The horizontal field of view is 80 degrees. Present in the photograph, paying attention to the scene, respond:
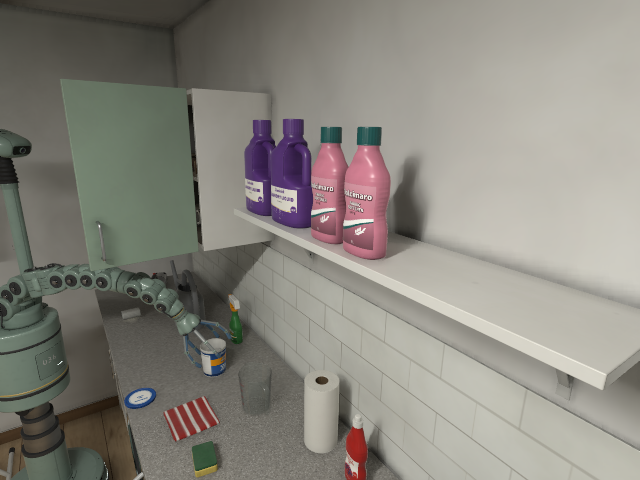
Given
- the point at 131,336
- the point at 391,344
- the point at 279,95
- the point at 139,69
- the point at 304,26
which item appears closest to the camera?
the point at 391,344

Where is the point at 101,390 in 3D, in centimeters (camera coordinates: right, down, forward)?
(-150.8, 103.9, 265.0)

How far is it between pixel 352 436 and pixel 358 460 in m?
0.064

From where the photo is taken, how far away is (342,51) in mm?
1088

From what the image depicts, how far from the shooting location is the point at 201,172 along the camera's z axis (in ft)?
4.539

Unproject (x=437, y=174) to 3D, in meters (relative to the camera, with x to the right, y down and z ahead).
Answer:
(0.268, -0.149, 0.876)

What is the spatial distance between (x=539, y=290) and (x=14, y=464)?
2.942 metres

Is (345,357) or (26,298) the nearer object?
(345,357)

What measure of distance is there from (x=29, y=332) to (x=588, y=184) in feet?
6.180

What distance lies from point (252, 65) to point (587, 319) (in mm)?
1459

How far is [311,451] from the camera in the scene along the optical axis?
4.029 feet

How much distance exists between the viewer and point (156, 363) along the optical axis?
167.6 centimetres

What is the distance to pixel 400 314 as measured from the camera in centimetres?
104.4

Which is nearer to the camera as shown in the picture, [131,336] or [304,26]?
[304,26]

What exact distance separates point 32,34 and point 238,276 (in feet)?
5.487

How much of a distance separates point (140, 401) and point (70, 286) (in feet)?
1.659

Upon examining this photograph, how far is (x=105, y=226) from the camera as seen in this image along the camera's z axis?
1.230 m

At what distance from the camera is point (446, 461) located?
3.183ft

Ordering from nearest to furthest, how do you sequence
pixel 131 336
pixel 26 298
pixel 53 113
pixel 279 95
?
pixel 279 95 < pixel 26 298 < pixel 131 336 < pixel 53 113

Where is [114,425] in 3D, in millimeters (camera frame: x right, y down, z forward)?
(-1362, 1229, 2543)

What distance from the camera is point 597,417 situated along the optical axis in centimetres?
66.7

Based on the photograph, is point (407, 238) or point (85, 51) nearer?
point (407, 238)

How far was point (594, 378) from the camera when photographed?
0.440 metres
